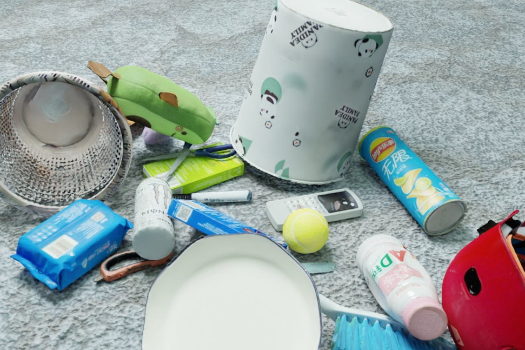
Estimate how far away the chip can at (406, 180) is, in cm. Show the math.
Edge pixels: (364, 134), (455, 227)
Real span across the view: about 21.1 cm
Span in pixels = sqrt((455 - 364)^2 + (227 - 134)^2) = 130 px
Focal length: about 500 px
Depth = focal length * real span / span in pixels = 500 * 21.1 / 130 = 81.2 cm
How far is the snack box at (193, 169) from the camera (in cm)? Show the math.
Edge pixels: (145, 176), (242, 161)
Real span across the view: about 17.0 cm
Span in pixels = sqrt((242 - 145)^2 + (176 - 161)^2) = 98 px
Depth = focal length * real span / span in pixels = 500 * 17.0 / 98 = 86.7 cm
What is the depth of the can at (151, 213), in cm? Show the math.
Edge pixels: (153, 177), (153, 260)
Real span across the view: about 12.1 cm
Span in pixels = 260 - 177 = 83 px
Depth = focal length * real span / span in pixels = 500 * 12.1 / 83 = 72.9 cm
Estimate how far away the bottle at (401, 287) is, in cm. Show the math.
Edge pixels: (368, 238), (437, 337)
Real span across the view: about 14.3 cm
Span in pixels = sqrt((437 - 368)^2 + (337 - 238)^2) = 121 px
Depth = focal length * real span / span in pixels = 500 * 14.3 / 121 = 59.1 cm
